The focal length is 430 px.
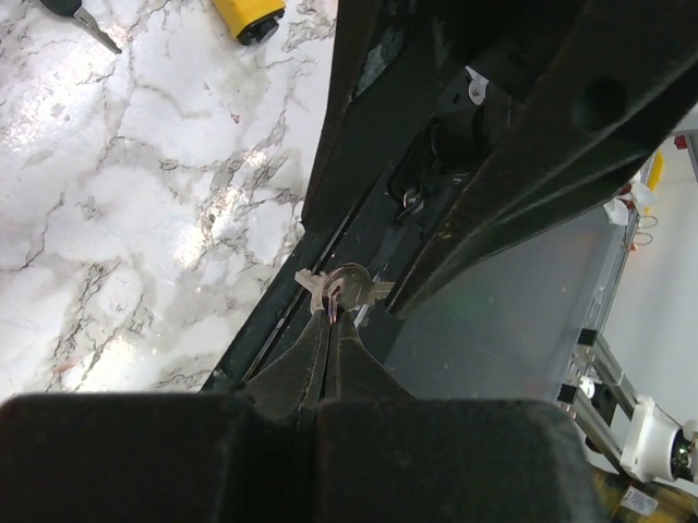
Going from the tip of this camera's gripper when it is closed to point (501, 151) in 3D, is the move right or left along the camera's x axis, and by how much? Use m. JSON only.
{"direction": "right", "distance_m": 0.038}

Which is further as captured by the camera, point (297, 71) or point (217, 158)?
point (297, 71)

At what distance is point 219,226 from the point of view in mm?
341

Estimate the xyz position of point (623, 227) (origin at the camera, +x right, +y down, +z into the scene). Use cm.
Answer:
(53.6, -7.8, 83.6)

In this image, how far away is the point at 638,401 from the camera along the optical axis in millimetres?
857

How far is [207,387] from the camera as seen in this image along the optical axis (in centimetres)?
34.5

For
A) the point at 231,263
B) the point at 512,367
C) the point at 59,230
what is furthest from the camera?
the point at 512,367

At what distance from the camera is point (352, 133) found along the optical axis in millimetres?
119

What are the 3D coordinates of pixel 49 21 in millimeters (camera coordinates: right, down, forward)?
(-191, -155, 268)

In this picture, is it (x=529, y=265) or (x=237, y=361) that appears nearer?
(x=237, y=361)

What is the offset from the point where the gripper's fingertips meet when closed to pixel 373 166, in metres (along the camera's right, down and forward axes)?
(0.013, -0.052, -0.010)

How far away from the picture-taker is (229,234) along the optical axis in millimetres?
347

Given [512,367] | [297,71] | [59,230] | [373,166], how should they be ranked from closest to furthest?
[373,166]
[59,230]
[297,71]
[512,367]

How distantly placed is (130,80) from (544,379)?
0.673 metres

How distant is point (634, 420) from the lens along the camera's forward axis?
2.783 feet

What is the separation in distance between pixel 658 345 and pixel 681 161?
1123 millimetres

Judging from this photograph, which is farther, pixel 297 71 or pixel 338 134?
pixel 297 71

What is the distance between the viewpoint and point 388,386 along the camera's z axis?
8.3cm

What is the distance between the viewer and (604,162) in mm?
105

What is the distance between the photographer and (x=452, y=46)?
126 millimetres

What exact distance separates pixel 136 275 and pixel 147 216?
0.043m

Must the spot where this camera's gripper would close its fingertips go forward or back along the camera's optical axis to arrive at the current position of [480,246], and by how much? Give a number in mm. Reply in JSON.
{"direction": "back", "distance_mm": 20}

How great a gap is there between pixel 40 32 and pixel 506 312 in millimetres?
570

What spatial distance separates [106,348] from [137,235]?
8.1 cm

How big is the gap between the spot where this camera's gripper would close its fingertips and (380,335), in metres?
0.307

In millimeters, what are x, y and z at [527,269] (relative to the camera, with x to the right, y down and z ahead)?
(258, 4, 626)

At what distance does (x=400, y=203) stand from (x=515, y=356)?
0.315 metres
